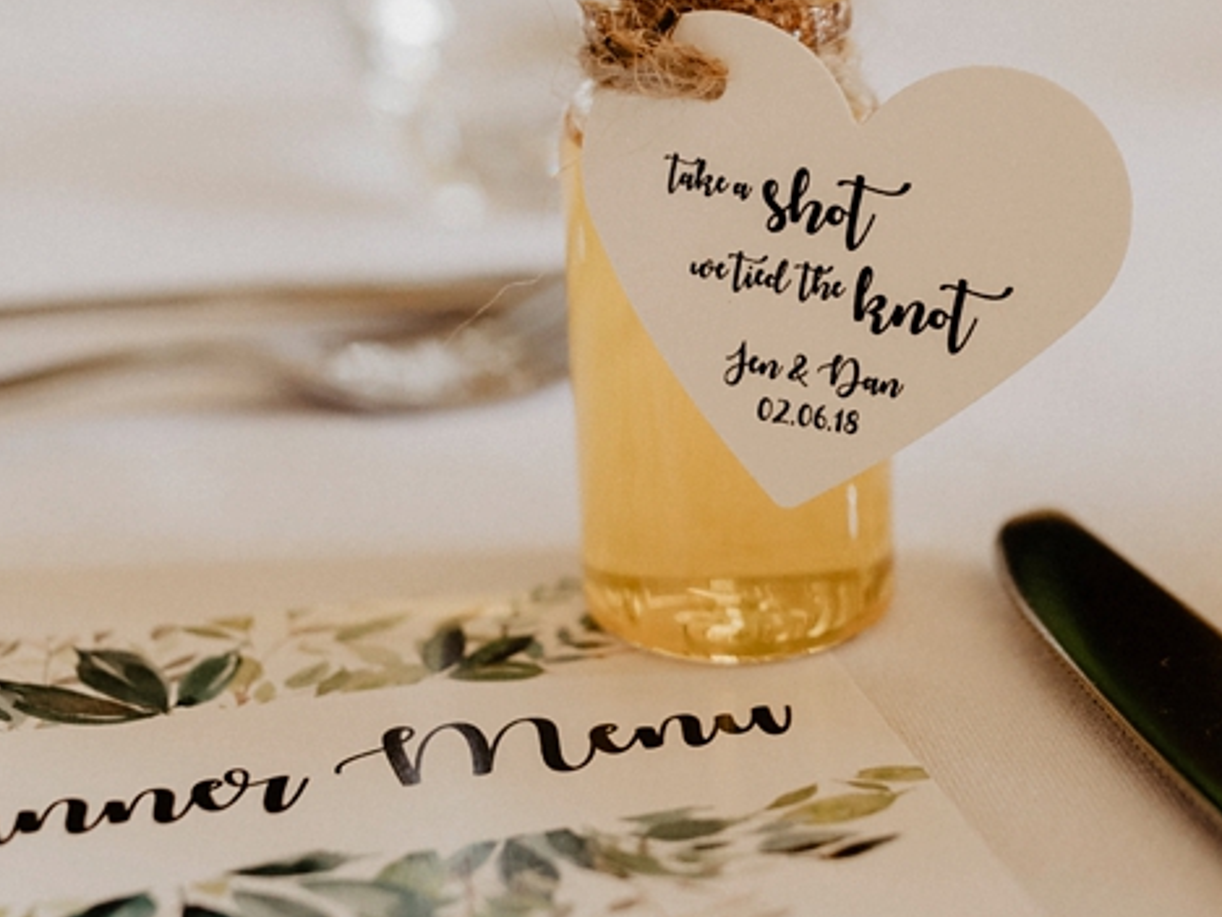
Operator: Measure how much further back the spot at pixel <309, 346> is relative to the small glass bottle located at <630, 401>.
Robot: 80 mm.
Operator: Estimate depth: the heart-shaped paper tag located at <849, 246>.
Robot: 319 mm.
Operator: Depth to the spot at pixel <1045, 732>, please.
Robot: 314 mm.
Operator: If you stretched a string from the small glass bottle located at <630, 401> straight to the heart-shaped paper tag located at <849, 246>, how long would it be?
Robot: 29 mm.
